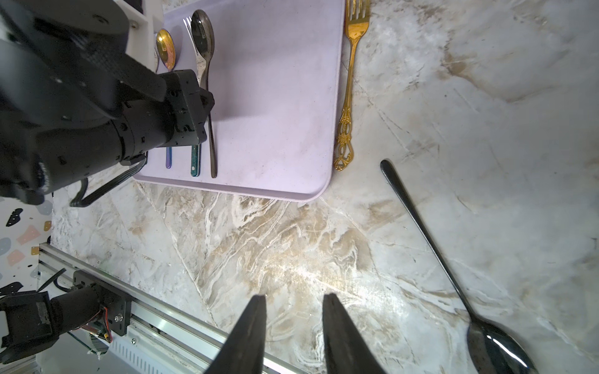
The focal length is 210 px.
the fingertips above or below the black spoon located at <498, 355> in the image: above
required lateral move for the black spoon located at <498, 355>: right
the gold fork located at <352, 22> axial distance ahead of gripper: 223mm
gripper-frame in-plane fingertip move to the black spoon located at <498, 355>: right: 159mm, down: 97mm
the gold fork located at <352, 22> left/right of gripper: right
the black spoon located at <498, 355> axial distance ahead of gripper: 31mm
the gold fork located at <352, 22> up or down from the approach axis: up
